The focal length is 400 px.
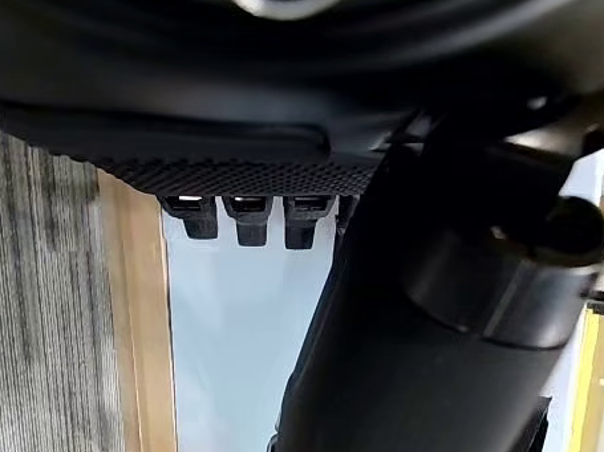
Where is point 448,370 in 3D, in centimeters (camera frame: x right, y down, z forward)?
(2.2, 2.2, 5.9)

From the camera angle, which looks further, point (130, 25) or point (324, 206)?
point (324, 206)

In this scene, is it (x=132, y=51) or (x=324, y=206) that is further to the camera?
(x=324, y=206)

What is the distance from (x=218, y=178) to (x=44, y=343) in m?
0.568

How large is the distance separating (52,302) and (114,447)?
0.832 feet

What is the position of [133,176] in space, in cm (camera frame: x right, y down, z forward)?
(-3.7, -1.1, 8.8)

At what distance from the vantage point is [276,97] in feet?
0.183

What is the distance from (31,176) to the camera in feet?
1.671

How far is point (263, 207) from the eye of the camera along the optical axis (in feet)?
0.485

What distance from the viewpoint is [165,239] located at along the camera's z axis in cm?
41.2

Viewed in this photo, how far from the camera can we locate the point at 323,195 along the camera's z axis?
0.112 m

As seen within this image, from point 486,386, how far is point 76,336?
61.3 centimetres

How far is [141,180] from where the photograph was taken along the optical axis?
0.090 metres

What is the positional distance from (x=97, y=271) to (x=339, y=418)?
0.585 metres

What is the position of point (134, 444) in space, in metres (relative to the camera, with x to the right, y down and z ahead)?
(-0.235, 0.308, 0.525)

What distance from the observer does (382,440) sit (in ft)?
0.208

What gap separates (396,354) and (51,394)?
2.049ft

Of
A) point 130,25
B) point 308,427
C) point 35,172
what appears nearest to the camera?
point 130,25

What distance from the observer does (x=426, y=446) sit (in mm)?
63

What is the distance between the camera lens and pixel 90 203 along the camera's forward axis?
55.9 cm

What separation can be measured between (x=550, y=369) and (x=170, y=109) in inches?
2.64

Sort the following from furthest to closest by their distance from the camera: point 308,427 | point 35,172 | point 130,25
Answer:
point 35,172
point 308,427
point 130,25

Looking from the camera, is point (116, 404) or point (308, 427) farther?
point (116, 404)
